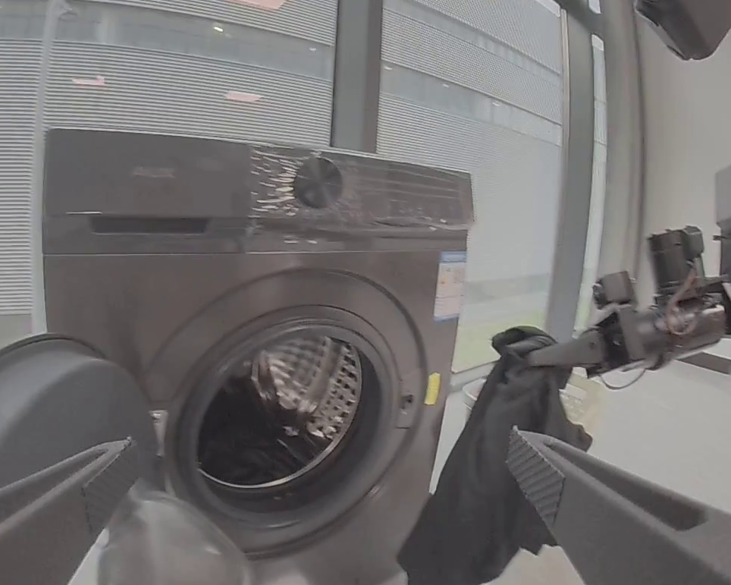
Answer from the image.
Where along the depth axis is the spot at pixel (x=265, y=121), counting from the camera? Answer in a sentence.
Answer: Measured from the camera, the spot at pixel (x=265, y=121) is 102.5 centimeters away.
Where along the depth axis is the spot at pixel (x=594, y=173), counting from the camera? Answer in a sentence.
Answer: Measured from the camera, the spot at pixel (x=594, y=173) is 196.5 centimeters away.
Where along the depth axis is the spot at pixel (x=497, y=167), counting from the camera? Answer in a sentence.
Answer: Measured from the camera, the spot at pixel (x=497, y=167) is 167.6 centimeters away.
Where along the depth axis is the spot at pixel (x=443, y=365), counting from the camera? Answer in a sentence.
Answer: Measured from the camera, the spot at pixel (x=443, y=365) is 66.2 centimeters away.
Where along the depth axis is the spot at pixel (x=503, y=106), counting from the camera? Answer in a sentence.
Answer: Measured from the camera, the spot at pixel (x=503, y=106) is 162.4 centimeters away.
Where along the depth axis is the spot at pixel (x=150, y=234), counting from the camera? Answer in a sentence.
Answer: Measured from the camera, the spot at pixel (x=150, y=234) is 34.9 centimeters away.
